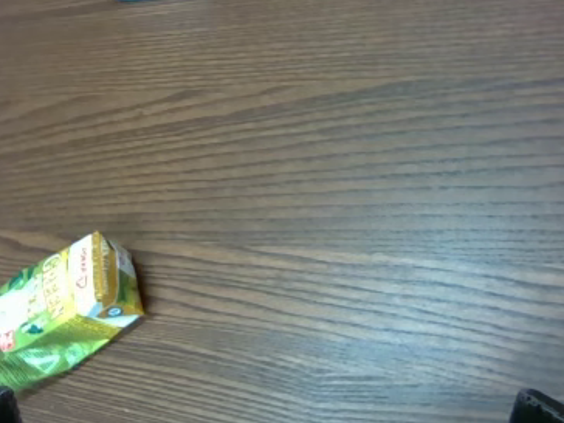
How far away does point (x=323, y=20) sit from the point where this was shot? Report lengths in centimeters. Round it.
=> Depth: 38 cm.
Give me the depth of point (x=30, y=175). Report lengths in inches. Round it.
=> 16 in or so.
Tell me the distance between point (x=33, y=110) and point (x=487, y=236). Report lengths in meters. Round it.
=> roughly 0.38 m
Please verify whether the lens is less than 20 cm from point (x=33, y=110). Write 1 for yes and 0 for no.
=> 0
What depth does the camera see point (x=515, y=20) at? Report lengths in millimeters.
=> Its depth is about 339 mm.
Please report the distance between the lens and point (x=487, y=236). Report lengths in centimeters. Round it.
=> The depth is 30 cm.
